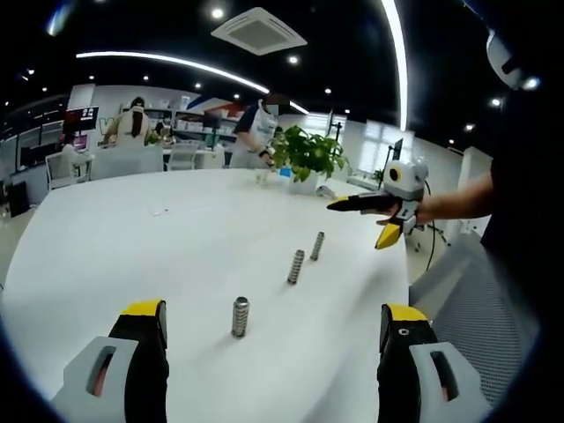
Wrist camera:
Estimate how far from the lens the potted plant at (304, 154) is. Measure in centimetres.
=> 82.9 cm.
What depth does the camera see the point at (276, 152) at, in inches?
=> 35.4 in.
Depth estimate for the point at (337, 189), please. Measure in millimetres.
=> 1231 mm.
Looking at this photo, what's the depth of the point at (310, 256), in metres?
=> 0.364 m.
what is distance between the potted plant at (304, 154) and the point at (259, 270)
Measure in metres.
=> 0.674 m.
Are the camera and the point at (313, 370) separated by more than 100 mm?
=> Yes.
